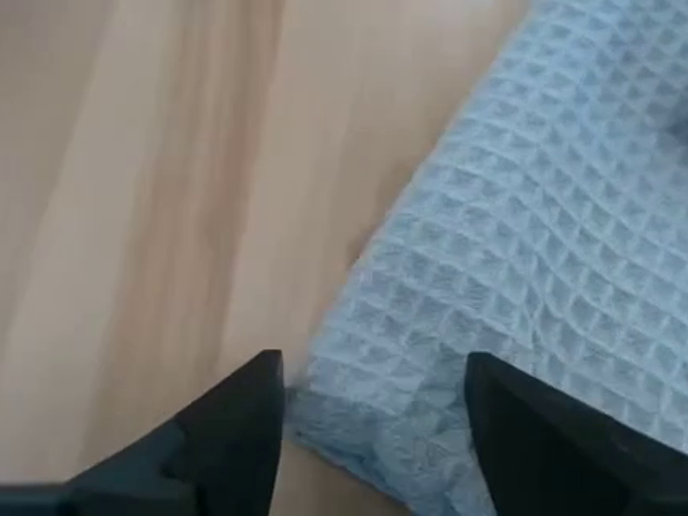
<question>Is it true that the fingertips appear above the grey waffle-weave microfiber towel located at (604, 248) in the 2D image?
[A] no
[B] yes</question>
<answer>A</answer>
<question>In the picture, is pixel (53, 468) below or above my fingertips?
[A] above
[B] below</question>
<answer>B</answer>
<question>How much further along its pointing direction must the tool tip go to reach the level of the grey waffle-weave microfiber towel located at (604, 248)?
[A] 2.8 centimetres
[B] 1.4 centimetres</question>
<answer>A</answer>
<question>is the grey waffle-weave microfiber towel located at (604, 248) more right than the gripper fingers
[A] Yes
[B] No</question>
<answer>A</answer>
